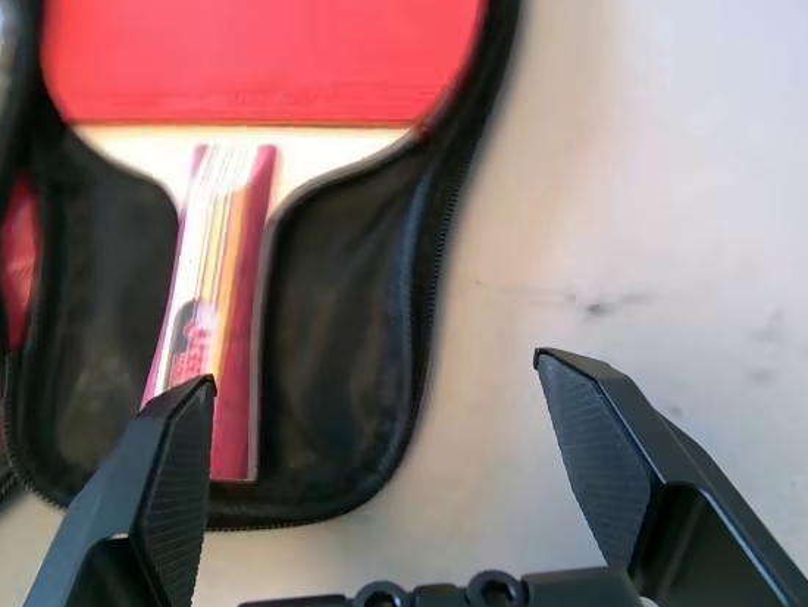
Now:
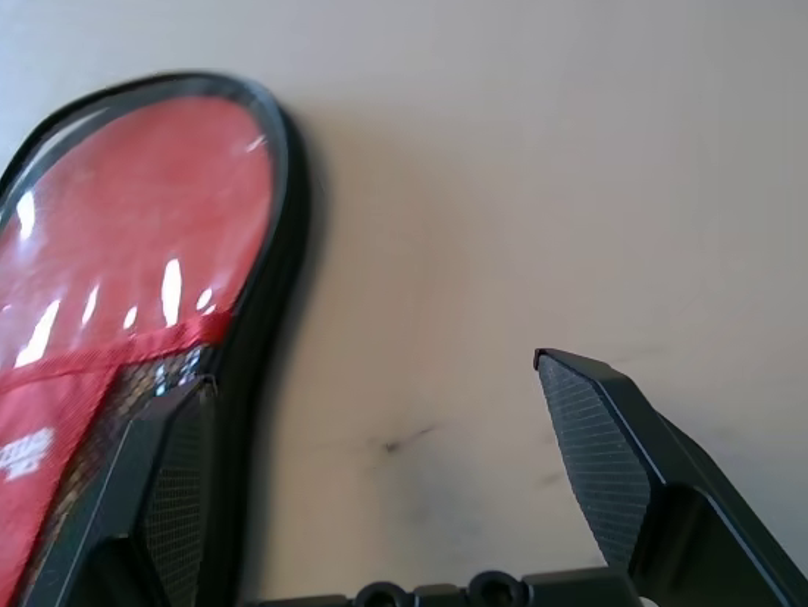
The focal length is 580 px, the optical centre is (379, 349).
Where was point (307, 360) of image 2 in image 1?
[500, 182]
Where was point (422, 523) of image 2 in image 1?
hidden
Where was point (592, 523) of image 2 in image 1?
on the gripper
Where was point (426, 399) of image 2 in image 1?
[640, 259]
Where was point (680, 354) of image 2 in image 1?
out of view
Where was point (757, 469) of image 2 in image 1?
out of view
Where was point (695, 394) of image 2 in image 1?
out of view
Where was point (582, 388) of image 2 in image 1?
on the gripper
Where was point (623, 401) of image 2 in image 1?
on the gripper
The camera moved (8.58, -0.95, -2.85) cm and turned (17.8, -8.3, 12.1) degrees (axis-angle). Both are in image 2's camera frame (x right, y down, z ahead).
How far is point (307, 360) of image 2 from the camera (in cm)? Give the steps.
Same point in image 1: (500, 182)
Lens distortion: small
Corrected for the turn = (500, 182) rotated by (-17.8, 8.3, -12.1) degrees = (564, 333)
Shift in x = 564 − 307 = 257 px
Pixels from centre = 564 − 379 = 185 px
Depth = (focal length × move right − pixels from centre × move ahead) ÷ shift = (580 × 8.58 − 185 × (-2.85)) ÷ 257 = (4976.4 − (-527.25)) ÷ 257 = 5503.65 ÷ 257 = 21.4 cm
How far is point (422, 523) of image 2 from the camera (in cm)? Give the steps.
Same point in image 1: hidden, so can't triangulate
Depth by eye ≈ 17.7 cm
